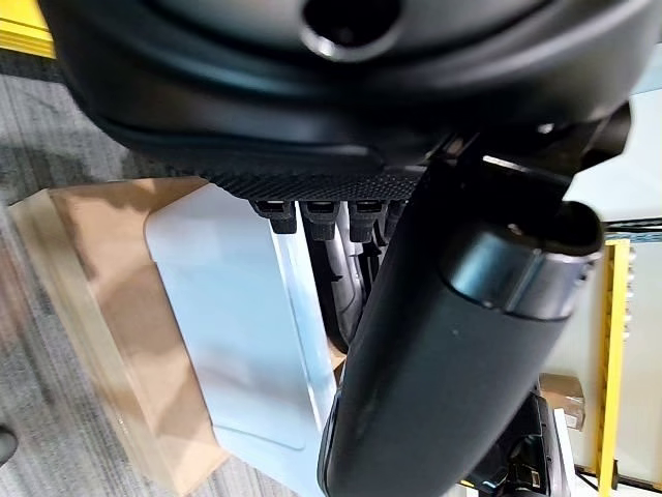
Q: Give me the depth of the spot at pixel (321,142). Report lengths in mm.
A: 50 mm.
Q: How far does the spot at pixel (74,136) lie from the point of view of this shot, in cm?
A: 53.5 cm.
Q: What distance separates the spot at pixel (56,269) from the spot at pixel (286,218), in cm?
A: 47.8 cm.
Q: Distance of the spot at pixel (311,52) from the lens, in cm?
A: 3.9 cm.
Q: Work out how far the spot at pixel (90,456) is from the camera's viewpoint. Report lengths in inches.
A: 21.5 in.
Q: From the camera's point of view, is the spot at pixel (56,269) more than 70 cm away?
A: No.
